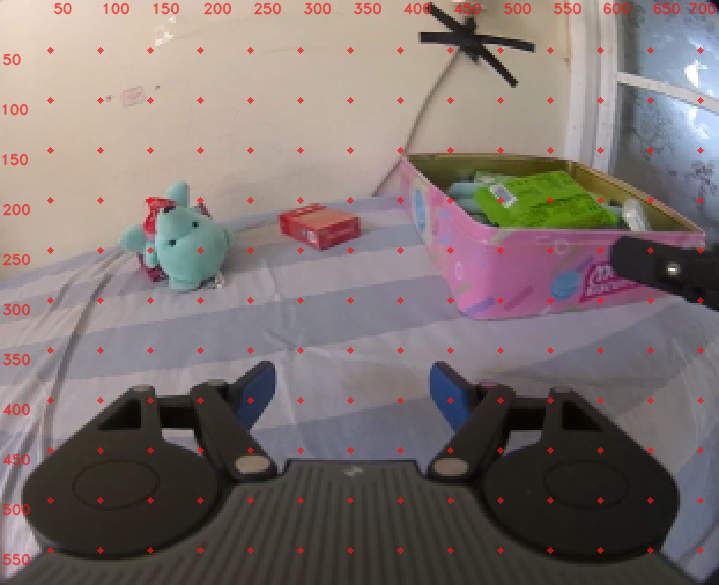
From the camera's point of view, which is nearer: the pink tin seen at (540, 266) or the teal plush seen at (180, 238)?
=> the pink tin
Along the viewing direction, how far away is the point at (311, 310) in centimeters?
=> 25.6cm
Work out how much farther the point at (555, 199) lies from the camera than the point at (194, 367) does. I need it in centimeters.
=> 5.2cm
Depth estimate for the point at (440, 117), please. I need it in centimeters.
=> 46.1cm
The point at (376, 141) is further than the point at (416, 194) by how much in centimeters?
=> 11.4cm
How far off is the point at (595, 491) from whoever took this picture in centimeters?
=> 4.3cm
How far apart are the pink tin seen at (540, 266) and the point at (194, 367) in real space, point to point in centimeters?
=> 24.8cm
